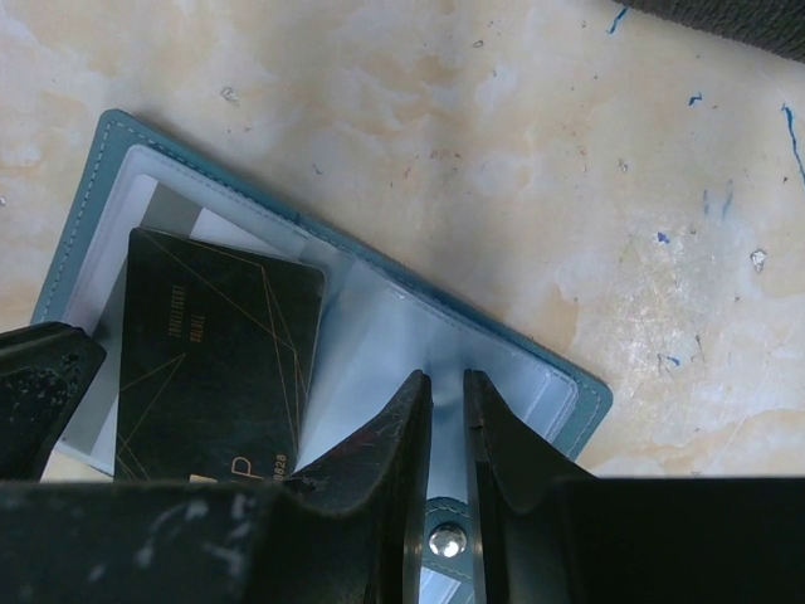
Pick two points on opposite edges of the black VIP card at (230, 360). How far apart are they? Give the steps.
Physical size ≈ 5.2 cm
Endpoints: (123, 353), (311, 367)
Size in pixels = √((311 - 123)² + (367 - 353)²) = 189 px
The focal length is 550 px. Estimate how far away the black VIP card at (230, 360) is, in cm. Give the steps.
Depth = focal length × physical size / size in pixels = 550 × 5.2 / 189 = 15.1 cm
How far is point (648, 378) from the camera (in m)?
0.153
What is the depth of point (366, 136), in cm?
14.6
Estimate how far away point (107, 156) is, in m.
0.145
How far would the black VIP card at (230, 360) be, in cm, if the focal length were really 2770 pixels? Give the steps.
Depth = focal length × physical size / size in pixels = 2770 × 5.2 / 189 = 76.2 cm
